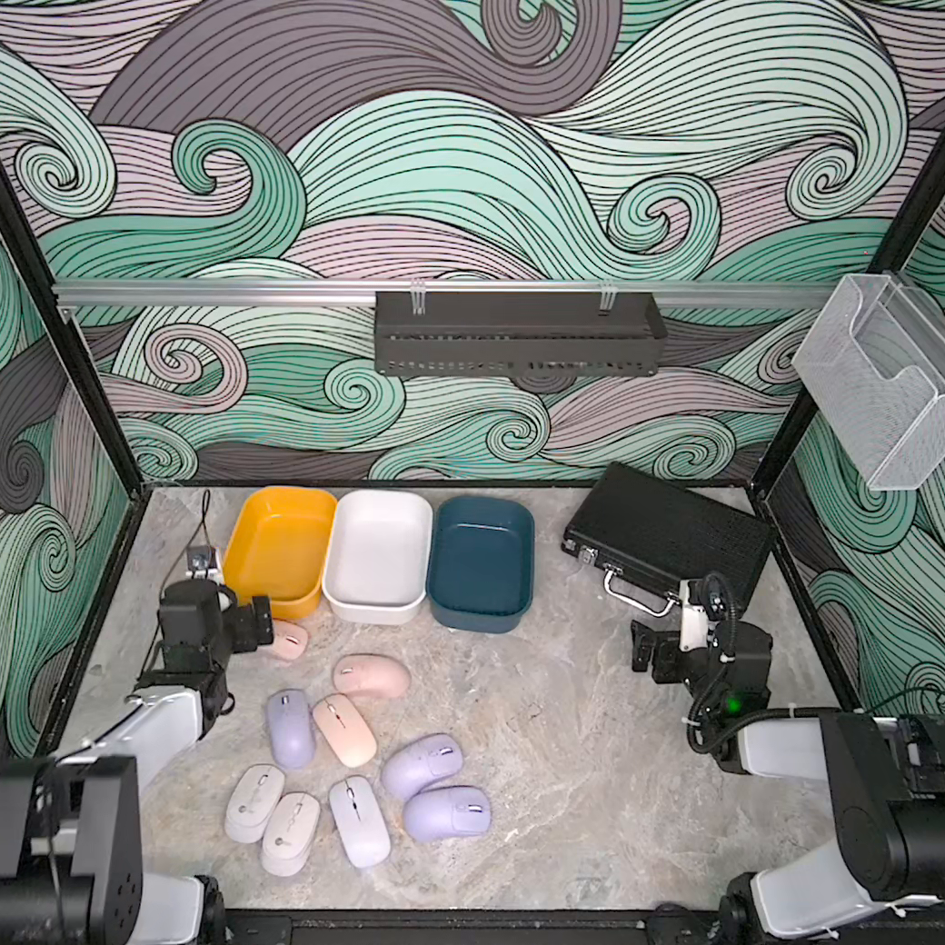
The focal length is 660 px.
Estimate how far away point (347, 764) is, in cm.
89.0
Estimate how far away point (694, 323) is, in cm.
103.2
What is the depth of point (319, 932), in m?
0.776
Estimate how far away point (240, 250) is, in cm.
94.7
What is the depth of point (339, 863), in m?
0.813
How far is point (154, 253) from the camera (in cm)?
94.9
